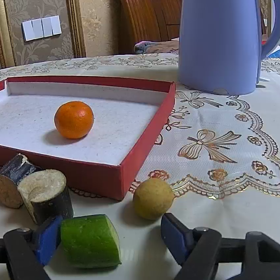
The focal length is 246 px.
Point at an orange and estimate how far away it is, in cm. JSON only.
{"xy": [73, 119], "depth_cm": 25.0}
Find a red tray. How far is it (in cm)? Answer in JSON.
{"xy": [142, 147], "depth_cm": 20.9}
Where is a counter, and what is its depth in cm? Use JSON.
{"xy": [267, 154], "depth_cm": 21.7}
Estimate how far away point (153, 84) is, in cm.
31.8
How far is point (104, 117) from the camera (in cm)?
30.8
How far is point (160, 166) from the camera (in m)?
0.221
